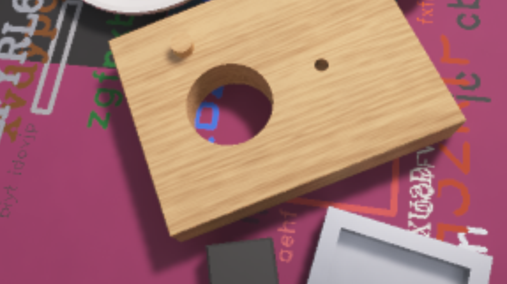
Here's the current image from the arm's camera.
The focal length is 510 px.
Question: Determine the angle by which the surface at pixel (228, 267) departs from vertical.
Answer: 90 degrees.

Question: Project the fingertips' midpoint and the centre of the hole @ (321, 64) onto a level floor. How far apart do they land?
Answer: 13.8 centimeters.

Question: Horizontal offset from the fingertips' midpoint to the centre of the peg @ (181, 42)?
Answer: 14.6 centimeters.

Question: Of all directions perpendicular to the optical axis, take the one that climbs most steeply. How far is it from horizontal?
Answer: 18 degrees.

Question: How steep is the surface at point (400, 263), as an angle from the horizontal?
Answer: 0 degrees.

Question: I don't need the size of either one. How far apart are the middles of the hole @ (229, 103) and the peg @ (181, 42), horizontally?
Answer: 4.3 centimeters.

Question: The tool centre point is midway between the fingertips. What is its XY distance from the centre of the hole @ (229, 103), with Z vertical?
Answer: 10.9 centimeters.

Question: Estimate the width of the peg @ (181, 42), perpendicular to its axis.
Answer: 1.2 centimeters.

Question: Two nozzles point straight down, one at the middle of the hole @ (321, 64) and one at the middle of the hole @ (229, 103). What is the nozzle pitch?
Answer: 5.3 centimeters.

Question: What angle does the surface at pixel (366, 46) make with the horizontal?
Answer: 0 degrees.

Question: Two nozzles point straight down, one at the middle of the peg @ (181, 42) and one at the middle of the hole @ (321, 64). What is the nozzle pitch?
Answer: 7.7 centimeters.

